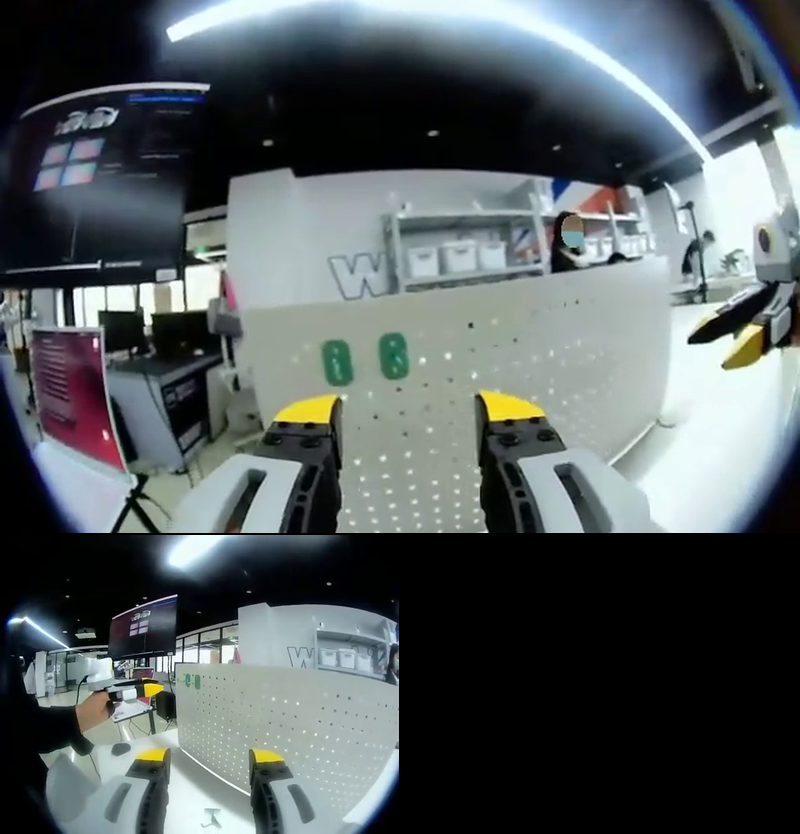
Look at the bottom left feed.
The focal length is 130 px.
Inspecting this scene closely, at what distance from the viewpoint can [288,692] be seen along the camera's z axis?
21.1cm

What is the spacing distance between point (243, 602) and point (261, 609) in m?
0.449

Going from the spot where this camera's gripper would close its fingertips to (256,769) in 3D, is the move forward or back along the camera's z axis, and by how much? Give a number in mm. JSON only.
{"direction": "back", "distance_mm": 56}

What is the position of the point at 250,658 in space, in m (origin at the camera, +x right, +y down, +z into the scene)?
(0.945, -0.625, 2.664)

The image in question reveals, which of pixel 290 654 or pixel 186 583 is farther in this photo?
pixel 290 654

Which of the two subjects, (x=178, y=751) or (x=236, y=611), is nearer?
(x=178, y=751)

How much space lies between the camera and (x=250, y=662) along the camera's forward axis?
8.786 ft

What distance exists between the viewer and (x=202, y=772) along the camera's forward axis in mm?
401

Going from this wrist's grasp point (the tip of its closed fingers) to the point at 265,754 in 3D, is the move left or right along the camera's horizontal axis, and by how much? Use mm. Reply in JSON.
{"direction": "right", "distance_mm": 36}

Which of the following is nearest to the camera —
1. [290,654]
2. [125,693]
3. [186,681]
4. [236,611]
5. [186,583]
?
[125,693]

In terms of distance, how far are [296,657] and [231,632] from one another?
2.201 m

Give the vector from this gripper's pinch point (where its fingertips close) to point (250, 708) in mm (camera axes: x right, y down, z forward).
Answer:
(85, -10, 146)

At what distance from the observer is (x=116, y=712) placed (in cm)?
63.3

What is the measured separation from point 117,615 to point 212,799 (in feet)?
3.864

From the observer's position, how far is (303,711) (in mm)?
189

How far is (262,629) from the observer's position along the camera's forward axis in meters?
2.399

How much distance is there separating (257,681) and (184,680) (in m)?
0.265

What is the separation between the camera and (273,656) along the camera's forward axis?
2369 millimetres

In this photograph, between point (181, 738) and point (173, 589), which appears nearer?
point (181, 738)

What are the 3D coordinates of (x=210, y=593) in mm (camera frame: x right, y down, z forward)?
(78, -1997, 2280)

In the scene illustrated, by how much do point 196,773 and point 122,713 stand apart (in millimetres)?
530

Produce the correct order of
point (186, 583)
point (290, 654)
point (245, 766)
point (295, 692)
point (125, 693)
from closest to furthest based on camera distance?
point (295, 692) < point (125, 693) < point (245, 766) < point (186, 583) < point (290, 654)

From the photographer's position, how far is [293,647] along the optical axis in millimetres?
2111

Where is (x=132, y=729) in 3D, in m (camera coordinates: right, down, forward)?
(-1.392, 0.793, 2.124)

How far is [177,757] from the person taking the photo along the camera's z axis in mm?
482

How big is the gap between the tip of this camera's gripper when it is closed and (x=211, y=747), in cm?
28.8

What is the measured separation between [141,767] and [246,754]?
28.4cm
